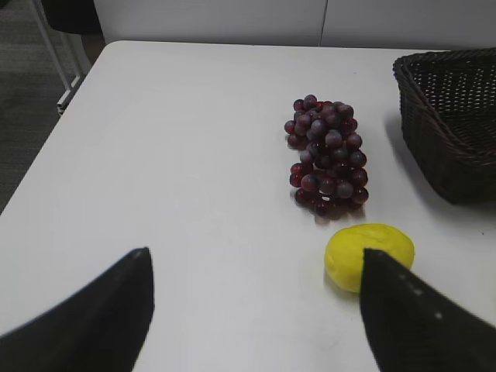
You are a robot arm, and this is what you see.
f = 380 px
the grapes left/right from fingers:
right by 8.7 centimeters
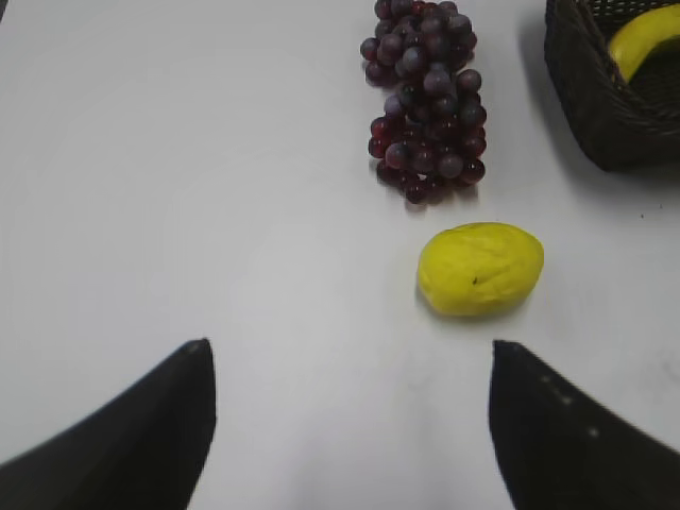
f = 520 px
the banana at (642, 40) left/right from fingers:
right by 22.8 centimeters
